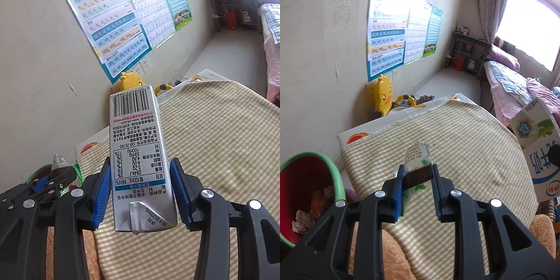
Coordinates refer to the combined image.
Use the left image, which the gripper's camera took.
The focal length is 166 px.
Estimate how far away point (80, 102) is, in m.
0.724
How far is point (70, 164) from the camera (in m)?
0.743
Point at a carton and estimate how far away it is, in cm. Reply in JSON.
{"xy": [139, 155], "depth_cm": 11.0}
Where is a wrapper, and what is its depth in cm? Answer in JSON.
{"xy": [59, 161], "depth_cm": 20.5}
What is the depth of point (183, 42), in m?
1.303
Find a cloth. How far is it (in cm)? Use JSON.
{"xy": [249, 142], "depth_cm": 30.4}
